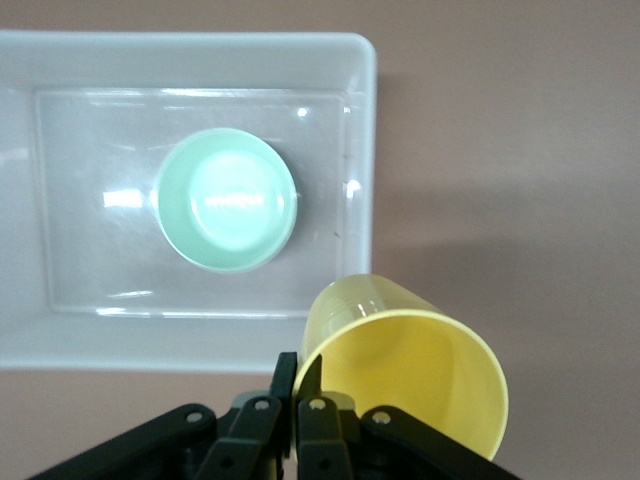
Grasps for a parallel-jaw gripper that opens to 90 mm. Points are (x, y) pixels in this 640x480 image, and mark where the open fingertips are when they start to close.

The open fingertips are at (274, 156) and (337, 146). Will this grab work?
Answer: No

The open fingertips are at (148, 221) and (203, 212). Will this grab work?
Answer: Yes

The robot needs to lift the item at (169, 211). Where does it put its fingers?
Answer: [[149, 214], [204, 216]]

